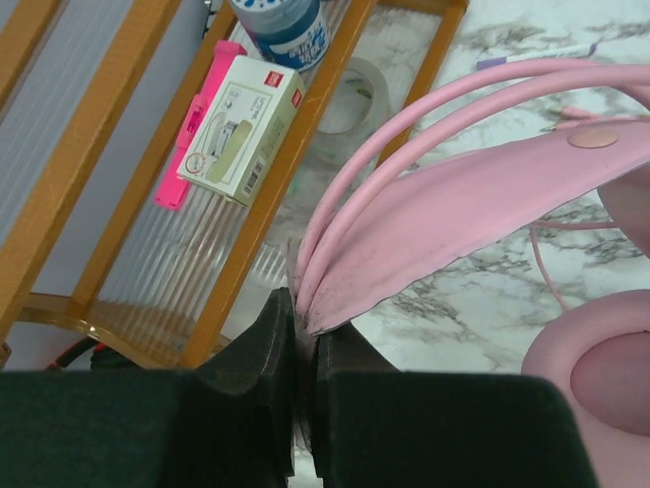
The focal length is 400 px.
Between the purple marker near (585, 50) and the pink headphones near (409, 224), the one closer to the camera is the pink headphones.
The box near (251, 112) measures 6.2 centimeters across.
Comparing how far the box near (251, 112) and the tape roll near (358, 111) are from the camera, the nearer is the box.
